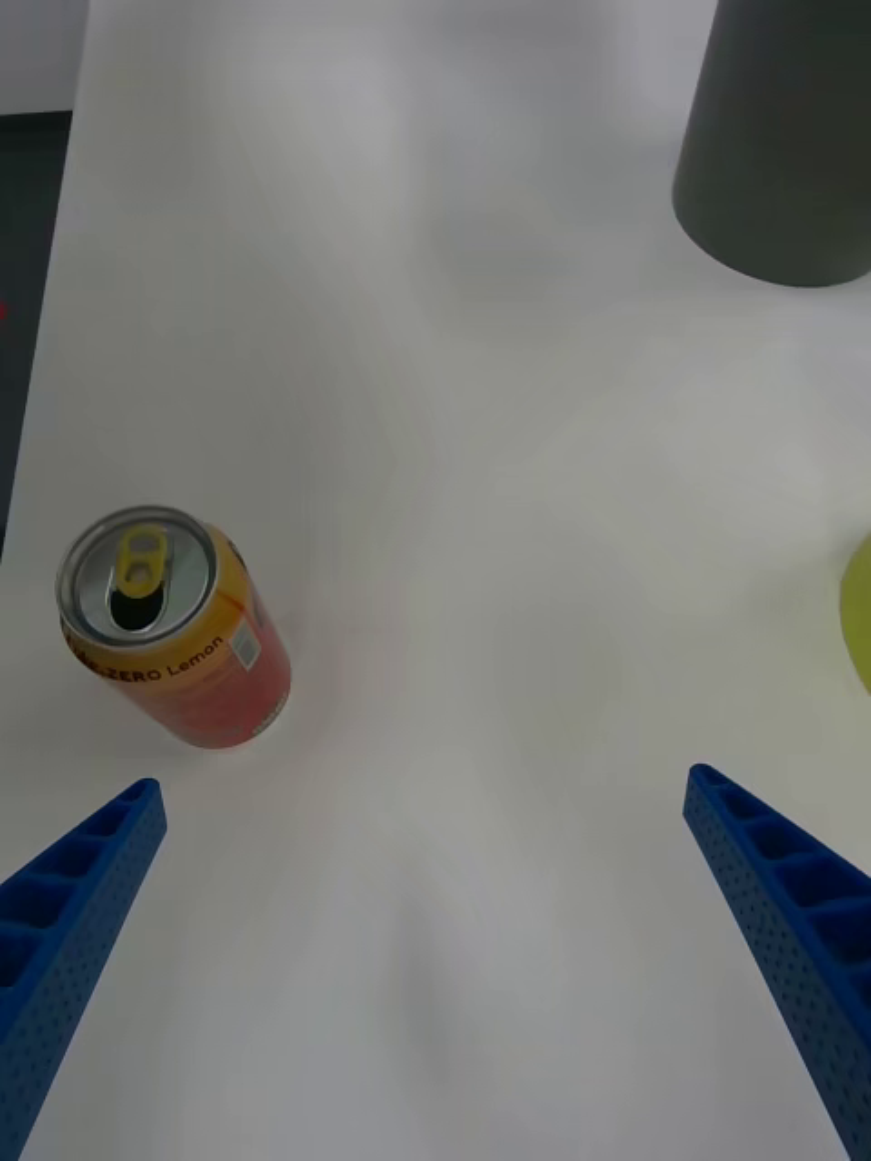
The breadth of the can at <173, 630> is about 63 mm.
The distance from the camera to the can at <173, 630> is 232 mm.
